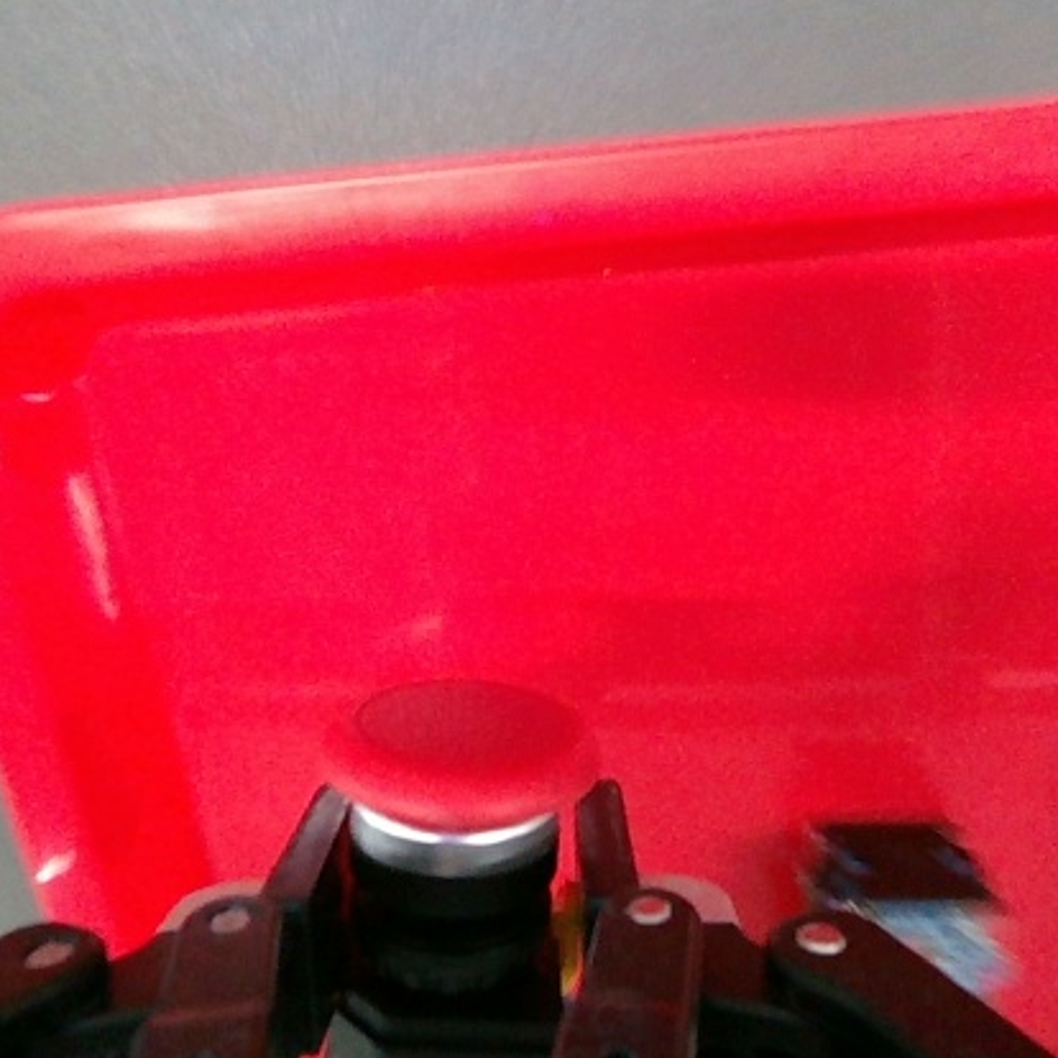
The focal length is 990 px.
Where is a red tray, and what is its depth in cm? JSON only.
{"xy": [729, 448], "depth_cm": 19.5}
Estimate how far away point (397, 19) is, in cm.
17.1
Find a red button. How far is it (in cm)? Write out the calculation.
Position in the image: (471, 755)
Edges: (330, 757), (594, 757)
Size in pixels = 594 - 330 = 264 px
Physical size ~ 3.7 cm
Depth = focal length * physical size / size in pixels = 990 * 3.7 / 264 = 13.9 cm
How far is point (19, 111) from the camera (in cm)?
17.9
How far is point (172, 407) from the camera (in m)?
0.196
